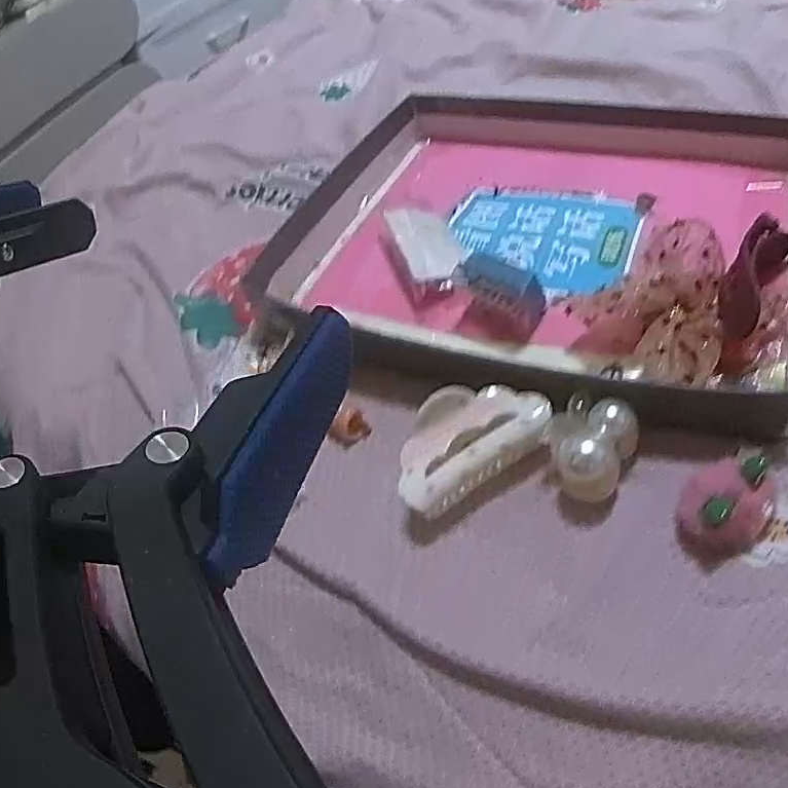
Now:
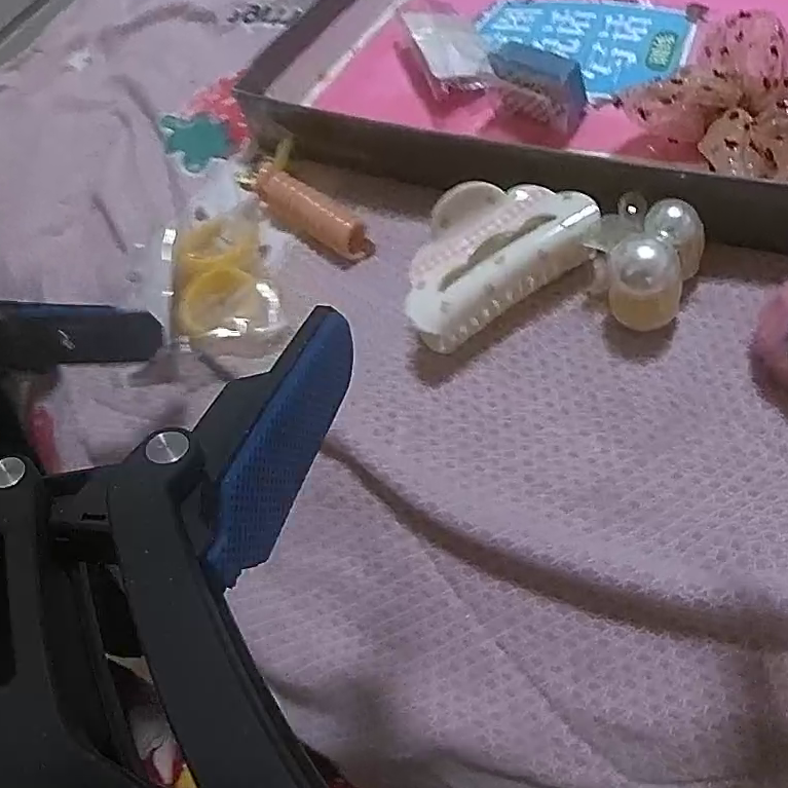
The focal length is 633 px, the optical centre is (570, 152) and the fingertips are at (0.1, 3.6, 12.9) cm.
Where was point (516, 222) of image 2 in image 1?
[485, 418]
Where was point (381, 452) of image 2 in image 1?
[384, 597]
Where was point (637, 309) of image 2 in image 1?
[582, 489]
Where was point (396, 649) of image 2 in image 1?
[399, 742]
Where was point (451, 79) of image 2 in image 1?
[428, 281]
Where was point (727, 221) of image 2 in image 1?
[658, 411]
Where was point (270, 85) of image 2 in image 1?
[272, 279]
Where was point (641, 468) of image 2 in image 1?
[588, 609]
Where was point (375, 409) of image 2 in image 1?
[378, 563]
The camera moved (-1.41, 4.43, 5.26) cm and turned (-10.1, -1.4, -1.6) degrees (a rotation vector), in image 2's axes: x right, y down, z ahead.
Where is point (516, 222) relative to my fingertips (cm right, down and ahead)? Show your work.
Same point in image 1: (485, 418)
Lens distortion: too large to triangulate
Depth by eye ≈ 22.3 cm
Right of the camera = (x − centre x) × depth / focal length = (516 − 570) × 22.3 / 633 = -1.9 cm
Down from the camera = (y − centre y) × depth / focal length = (222 − 152) × 22.3 / 633 = 2.5 cm
Offset = (right, down, depth) − fingertips = (-1.9, 2.5, 22.3) − (0.1, 3.6, 12.9) = (-2.0, -1.1, 9.4) cm
Would closing now pinch that exact spot? no
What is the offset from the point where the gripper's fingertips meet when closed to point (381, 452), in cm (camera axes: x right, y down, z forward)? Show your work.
Same point in image 1: (384, 597)
Lens distortion: too large to triangulate
Depth by eye ≈ 18.0 cm
Right of the camera ≈ -6.0 cm
Down from the camera ≈ 9.6 cm
Offset = (right, down, depth) − fingertips = (-6.0, 9.6, 18.0) − (0.1, 3.6, 12.9) = (-6.1, 6.0, 5.1) cm
Would closing now pinch that exact spot? no
